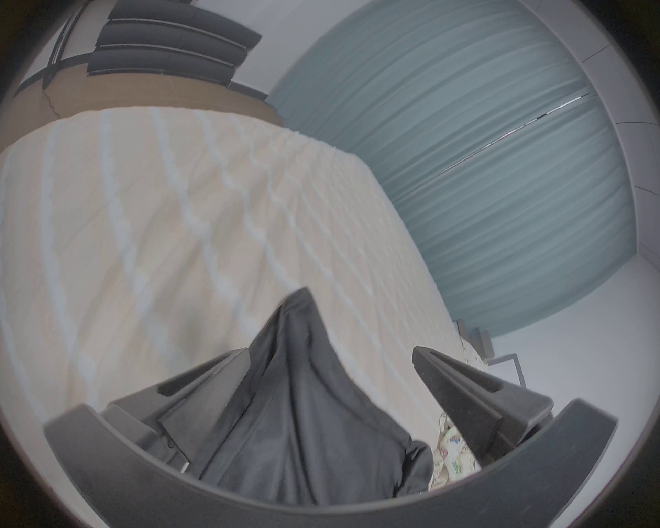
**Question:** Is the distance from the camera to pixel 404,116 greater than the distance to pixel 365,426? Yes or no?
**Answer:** Yes

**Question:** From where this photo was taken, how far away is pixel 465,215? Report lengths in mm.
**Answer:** ~1138 mm

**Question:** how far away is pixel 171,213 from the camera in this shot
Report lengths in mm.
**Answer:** ~140 mm

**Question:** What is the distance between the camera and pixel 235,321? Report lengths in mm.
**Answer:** ~154 mm

